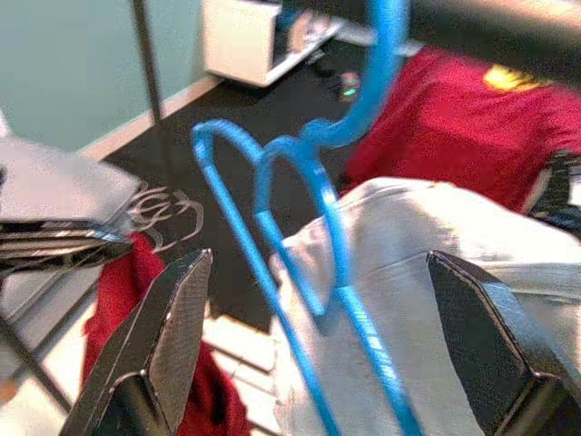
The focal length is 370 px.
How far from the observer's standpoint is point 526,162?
1038 millimetres

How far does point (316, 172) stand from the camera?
0.425ft

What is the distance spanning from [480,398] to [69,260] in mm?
204

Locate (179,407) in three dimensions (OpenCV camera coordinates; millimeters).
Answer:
(-24, 42, 79)

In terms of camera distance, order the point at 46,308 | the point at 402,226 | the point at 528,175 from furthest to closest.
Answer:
the point at 528,175 → the point at 46,308 → the point at 402,226

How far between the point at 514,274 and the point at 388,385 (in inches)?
2.46

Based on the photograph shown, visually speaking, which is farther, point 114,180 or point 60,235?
point 114,180

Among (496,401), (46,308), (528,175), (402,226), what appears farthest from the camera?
(528,175)

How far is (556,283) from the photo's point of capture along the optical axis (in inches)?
4.94

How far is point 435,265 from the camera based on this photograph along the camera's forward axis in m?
0.107

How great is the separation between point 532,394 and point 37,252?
0.709 feet

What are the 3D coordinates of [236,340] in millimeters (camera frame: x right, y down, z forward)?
(-140, 335, 954)

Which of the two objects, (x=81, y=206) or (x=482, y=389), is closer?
(x=482, y=389)

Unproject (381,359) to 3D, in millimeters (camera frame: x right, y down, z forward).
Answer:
(31, 50, 123)

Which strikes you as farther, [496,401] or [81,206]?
[81,206]

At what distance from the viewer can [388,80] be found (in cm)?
9.1

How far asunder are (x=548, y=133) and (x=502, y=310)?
1179mm

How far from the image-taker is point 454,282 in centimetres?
9.5

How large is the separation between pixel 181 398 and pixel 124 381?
2.0cm

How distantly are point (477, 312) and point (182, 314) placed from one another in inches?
2.65

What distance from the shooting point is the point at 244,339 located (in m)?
0.959

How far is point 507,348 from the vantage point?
0.071 metres

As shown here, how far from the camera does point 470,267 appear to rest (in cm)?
9.6
